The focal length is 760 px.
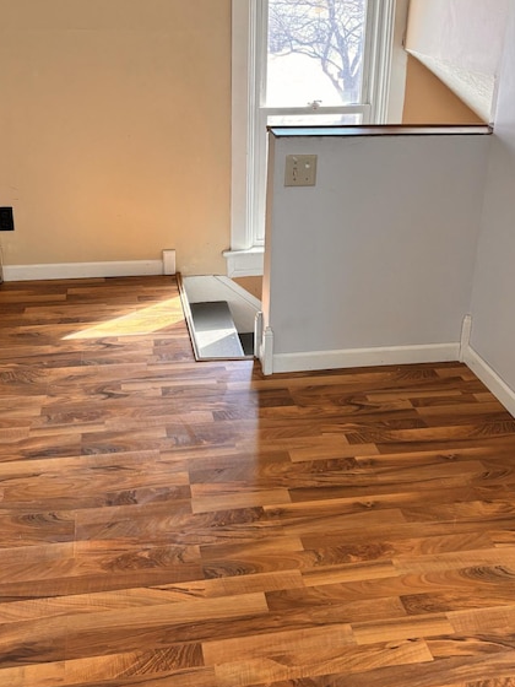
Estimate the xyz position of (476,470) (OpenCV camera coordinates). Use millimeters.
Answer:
(696, 400, 2487)

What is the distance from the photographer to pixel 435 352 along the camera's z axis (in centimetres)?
313

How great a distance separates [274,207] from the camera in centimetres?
277

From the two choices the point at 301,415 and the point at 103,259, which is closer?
the point at 301,415

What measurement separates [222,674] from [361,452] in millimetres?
978

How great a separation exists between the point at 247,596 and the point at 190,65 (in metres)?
2.60

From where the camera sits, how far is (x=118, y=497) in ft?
7.58

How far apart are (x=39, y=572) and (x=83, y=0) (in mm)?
2609

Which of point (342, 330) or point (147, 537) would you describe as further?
point (342, 330)

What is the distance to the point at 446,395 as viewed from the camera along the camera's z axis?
9.53 ft

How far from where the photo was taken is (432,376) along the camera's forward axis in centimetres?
304

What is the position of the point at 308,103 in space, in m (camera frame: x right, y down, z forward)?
(0.26, -1.24, 3.87)

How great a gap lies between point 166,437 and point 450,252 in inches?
51.8

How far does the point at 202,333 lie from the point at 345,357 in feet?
3.36

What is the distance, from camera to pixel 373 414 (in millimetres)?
2780

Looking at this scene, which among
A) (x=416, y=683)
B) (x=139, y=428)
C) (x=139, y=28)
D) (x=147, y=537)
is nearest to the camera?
(x=416, y=683)

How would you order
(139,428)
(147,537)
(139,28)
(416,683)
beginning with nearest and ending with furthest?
1. (416,683)
2. (147,537)
3. (139,428)
4. (139,28)

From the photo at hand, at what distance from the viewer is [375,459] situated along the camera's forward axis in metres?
2.53

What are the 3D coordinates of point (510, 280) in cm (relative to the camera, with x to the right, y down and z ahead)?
(91, -23, 276)

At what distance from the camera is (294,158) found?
2706mm

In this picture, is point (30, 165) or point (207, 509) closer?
point (207, 509)

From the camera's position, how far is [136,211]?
387 cm

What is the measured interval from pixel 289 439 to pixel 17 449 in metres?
0.90
